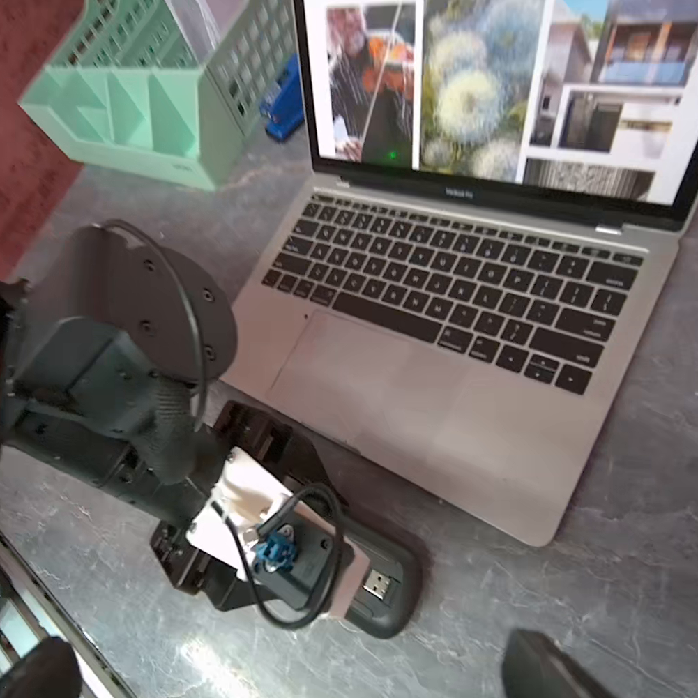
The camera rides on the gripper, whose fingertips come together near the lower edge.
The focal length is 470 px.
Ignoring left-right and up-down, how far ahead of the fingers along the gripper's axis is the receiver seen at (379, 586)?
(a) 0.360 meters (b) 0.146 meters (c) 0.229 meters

(b) 0.146 meters

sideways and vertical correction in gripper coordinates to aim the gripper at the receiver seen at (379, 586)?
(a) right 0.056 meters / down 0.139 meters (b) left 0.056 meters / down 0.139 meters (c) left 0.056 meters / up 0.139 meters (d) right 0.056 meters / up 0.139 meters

(a) right 0.056 meters / down 0.139 meters

